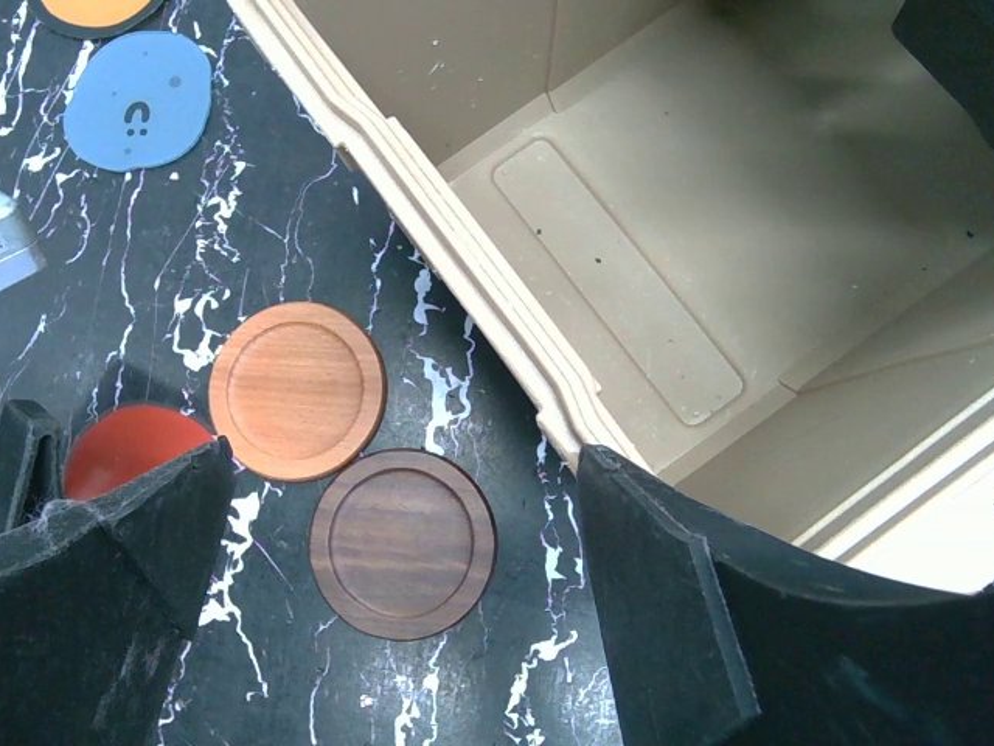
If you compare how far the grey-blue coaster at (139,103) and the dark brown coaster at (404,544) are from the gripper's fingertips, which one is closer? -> the dark brown coaster
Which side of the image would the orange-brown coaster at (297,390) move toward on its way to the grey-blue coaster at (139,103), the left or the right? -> left
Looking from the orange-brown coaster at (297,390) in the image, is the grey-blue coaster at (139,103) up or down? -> up
